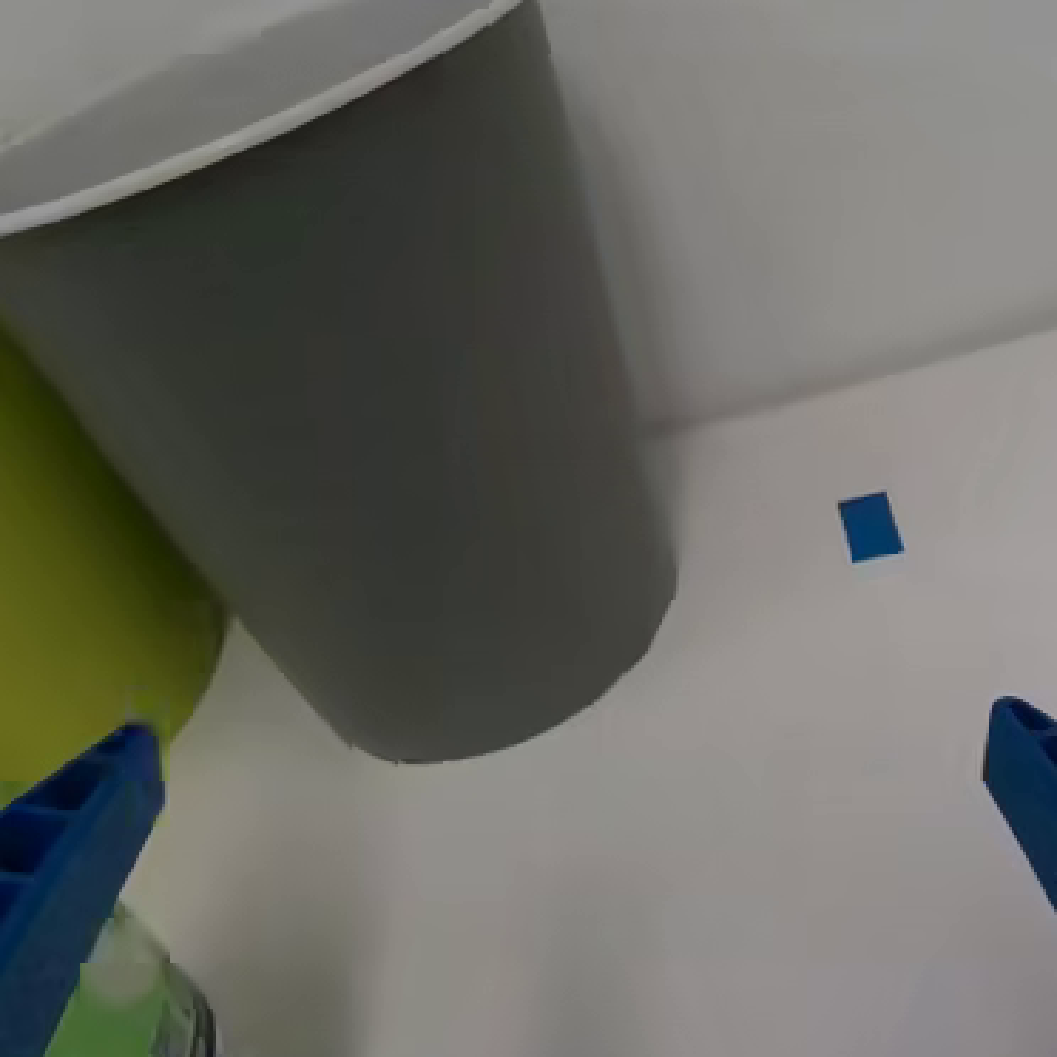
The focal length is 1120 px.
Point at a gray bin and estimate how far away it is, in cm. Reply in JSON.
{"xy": [365, 333], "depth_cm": 30.2}
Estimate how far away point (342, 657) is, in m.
0.373
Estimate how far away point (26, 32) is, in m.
0.431
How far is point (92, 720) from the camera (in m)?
0.424
